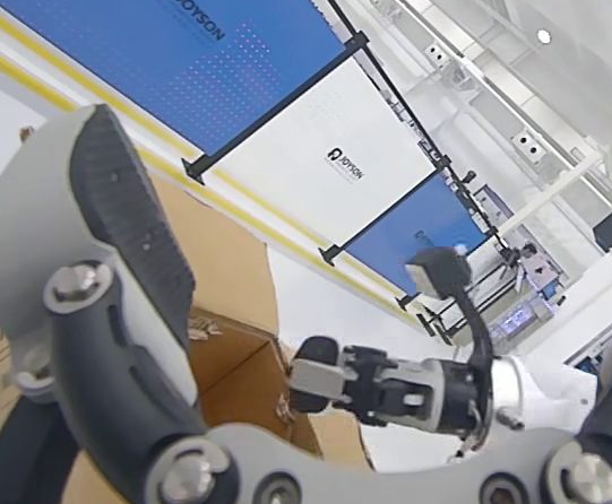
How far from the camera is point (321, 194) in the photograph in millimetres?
3535

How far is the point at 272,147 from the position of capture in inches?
120.56

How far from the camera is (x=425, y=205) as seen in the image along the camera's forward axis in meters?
4.12

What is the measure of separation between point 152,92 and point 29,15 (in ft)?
1.95

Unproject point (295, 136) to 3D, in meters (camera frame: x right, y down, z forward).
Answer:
(-0.062, -0.648, 3.055)

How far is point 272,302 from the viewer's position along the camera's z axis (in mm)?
675

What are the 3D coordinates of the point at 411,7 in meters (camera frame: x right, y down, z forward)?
(1.769, -4.180, 8.628)

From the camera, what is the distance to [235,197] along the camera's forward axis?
322.6 centimetres

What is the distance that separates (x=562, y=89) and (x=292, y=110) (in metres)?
7.81

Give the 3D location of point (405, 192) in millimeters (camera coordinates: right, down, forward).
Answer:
(714, -415, 3876)

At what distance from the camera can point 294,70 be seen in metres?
2.69

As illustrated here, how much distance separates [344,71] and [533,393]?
2587mm

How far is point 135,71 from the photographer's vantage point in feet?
7.87

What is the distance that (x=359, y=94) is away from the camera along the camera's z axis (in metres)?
2.98

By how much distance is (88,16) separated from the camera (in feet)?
6.98
